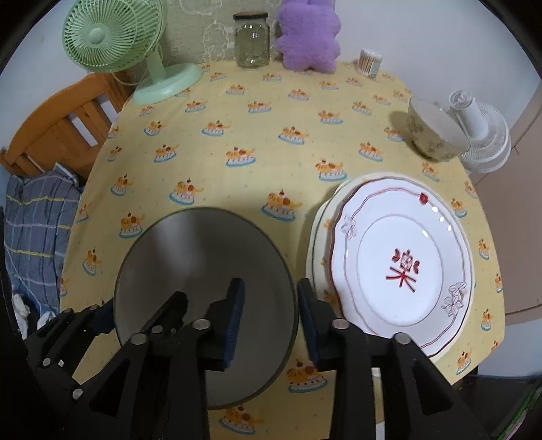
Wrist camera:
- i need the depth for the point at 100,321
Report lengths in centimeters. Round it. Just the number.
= 9
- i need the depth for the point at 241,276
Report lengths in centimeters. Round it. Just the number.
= 14
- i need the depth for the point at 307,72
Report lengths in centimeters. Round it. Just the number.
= 35
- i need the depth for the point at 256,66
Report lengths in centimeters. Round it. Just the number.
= 36
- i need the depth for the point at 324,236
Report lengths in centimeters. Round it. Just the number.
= 17
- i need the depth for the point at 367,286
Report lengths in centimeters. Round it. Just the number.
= 17
